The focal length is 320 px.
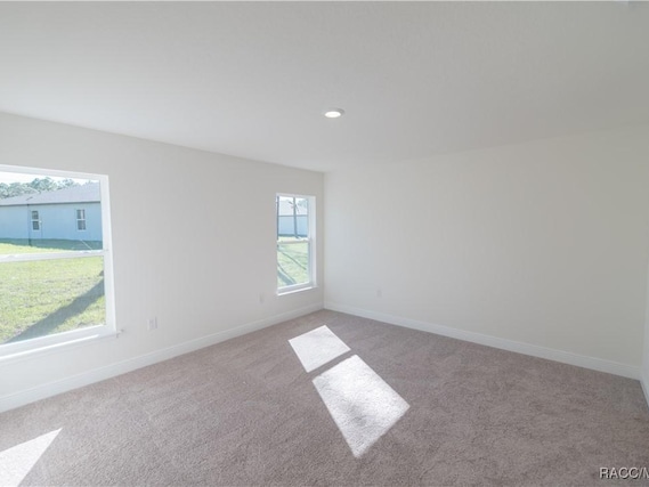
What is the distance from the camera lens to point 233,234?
407 centimetres

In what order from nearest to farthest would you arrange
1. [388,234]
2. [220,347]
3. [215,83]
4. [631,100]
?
[215,83] → [631,100] → [220,347] → [388,234]

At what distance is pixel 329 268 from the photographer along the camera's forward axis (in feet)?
17.8

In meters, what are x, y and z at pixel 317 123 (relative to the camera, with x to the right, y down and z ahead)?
(-0.06, -1.04, 2.74)

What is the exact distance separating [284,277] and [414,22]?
4.01m

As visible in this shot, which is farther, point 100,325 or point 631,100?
point 100,325

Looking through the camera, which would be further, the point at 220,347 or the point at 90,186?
the point at 220,347

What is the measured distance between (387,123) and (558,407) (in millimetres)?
2695

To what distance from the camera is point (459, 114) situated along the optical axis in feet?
8.41

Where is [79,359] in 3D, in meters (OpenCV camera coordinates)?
(-2.22, 1.05, 2.83)

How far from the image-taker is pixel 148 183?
10.6ft

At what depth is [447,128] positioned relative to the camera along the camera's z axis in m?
2.94

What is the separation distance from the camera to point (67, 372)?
277 centimetres

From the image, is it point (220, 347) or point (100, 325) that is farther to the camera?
point (220, 347)

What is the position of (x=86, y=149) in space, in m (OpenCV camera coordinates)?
(-2.14, -0.84, 2.81)

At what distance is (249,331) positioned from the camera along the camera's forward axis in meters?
4.27

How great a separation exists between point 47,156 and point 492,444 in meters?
4.04

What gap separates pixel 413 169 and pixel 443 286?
1626 mm

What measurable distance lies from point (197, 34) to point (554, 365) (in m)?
4.13

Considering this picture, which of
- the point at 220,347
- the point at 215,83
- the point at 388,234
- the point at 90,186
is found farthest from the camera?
the point at 388,234

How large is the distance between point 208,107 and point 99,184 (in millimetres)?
1495

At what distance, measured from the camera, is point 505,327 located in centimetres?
373

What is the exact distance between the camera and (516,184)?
3.58 meters
